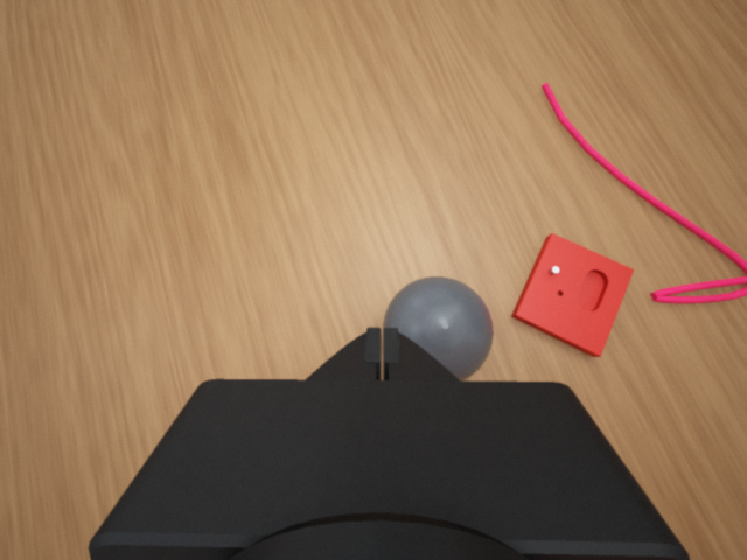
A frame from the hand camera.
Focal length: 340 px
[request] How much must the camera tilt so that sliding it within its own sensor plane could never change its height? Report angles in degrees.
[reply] ~13 degrees
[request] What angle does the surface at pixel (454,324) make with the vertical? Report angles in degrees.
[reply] ~81 degrees
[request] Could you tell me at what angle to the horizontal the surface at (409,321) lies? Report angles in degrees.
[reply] ~35 degrees
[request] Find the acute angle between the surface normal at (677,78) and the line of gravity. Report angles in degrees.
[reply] ~0 degrees
